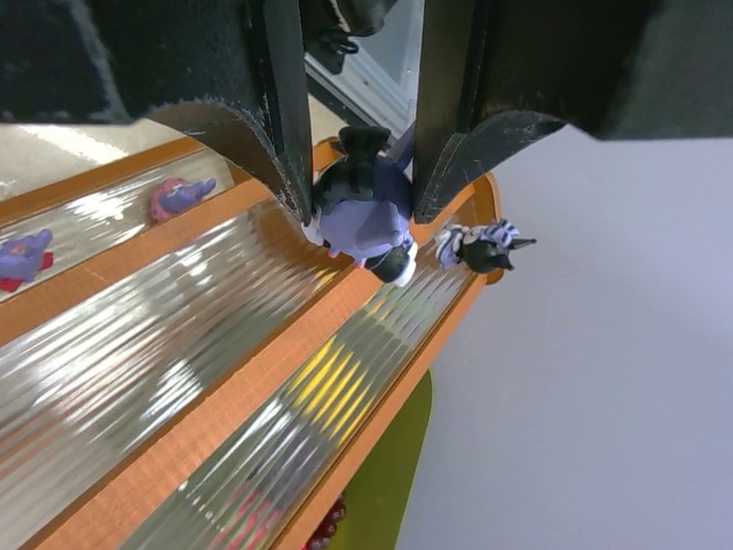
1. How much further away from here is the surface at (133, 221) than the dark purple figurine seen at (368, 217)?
Roughly 30.8 centimetres.
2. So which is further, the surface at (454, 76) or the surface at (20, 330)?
The surface at (20, 330).
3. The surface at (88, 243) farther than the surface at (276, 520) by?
Roughly 19.6 centimetres.
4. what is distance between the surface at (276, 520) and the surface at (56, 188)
Roughly 32.1 centimetres.
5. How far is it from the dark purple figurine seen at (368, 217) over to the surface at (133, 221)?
Roughly 38.1 centimetres.
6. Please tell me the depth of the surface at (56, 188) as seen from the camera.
Roughly 36.8 centimetres.
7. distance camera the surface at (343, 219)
Roughly 13.2 centimetres.
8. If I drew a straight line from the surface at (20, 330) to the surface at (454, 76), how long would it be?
Roughly 26.5 centimetres.
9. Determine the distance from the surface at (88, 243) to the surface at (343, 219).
Roughly 36.5 centimetres.
